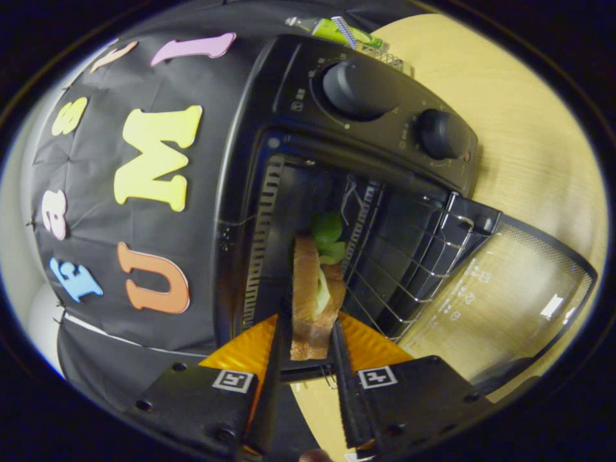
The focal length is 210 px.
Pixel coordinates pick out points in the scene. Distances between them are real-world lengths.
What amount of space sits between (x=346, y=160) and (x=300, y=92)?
0.159 feet

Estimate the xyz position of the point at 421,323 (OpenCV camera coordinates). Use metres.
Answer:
(0.115, 0.105, 0.164)

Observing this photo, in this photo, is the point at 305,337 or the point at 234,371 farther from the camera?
the point at 305,337

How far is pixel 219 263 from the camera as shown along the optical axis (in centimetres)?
10.5

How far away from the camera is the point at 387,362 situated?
7.1cm

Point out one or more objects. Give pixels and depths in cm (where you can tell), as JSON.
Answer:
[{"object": "smaller knob", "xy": [443, 135], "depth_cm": 8.7}, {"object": "pale wooden table", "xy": [529, 128]}, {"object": "larger knob", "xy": [356, 90], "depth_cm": 7.2}]

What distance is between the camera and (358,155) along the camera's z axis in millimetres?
101

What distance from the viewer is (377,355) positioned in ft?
0.260

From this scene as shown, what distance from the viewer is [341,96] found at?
77 mm

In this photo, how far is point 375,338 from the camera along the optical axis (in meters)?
0.097

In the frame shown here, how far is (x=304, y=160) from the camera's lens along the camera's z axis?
98 millimetres

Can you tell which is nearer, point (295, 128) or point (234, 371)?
point (234, 371)

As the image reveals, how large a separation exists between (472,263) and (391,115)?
149mm

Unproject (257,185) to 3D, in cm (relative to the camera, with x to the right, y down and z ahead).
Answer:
(-2.4, -2.6, 9.6)

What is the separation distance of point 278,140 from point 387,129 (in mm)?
60

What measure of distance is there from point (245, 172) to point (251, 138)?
0.019 meters

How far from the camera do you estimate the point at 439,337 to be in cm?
13.8

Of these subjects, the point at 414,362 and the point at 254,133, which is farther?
the point at 254,133
